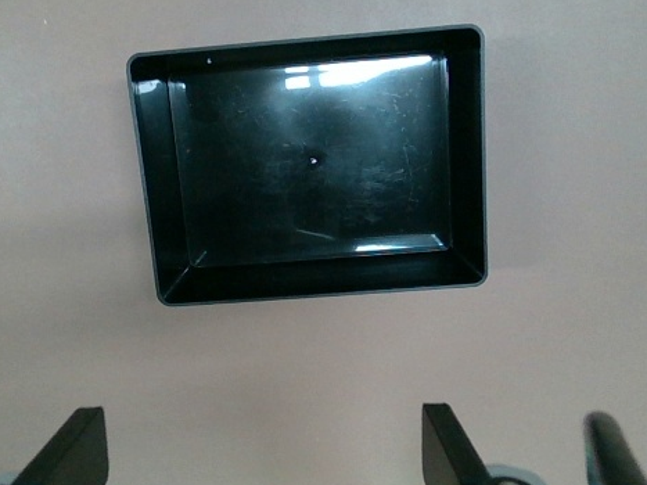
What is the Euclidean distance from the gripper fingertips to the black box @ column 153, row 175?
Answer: around 0.402 metres
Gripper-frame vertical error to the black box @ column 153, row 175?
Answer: up 0.059 metres
